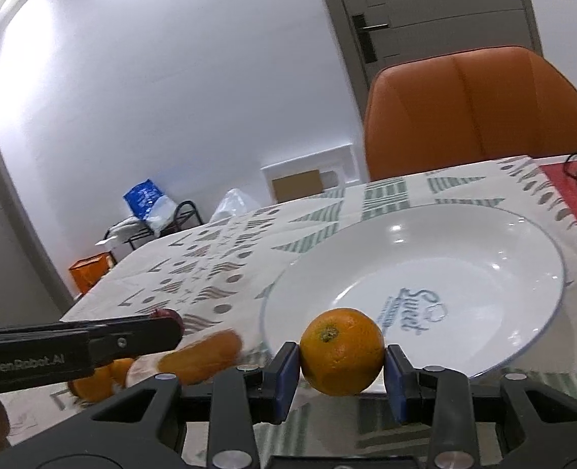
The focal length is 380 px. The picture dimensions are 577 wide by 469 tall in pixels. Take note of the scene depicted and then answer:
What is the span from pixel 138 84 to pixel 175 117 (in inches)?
12.31

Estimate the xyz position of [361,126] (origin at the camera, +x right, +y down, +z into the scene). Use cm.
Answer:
(32.5, -50.2, 168.2)

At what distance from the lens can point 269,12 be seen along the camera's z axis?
1.552 m

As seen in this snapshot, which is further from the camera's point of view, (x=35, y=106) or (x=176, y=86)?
(x=35, y=106)

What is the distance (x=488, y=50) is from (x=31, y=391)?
0.994 metres

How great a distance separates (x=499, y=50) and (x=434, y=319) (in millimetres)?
708

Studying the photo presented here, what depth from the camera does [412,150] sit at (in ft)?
2.236

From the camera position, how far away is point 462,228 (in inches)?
11.45

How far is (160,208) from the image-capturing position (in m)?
2.023

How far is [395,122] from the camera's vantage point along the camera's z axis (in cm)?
68.3

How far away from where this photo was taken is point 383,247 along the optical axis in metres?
0.322

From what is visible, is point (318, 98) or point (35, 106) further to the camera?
point (35, 106)

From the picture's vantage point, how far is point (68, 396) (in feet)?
1.051

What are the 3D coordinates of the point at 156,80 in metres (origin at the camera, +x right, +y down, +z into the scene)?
(-0.731, -0.829, 1.844)

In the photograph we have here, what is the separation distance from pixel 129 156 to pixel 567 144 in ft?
7.061

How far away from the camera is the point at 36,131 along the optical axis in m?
2.216

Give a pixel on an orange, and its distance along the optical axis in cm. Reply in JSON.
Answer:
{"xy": [342, 351], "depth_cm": 12.1}

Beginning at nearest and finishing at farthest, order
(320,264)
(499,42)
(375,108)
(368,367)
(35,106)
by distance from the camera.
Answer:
(368,367) → (320,264) → (375,108) → (499,42) → (35,106)
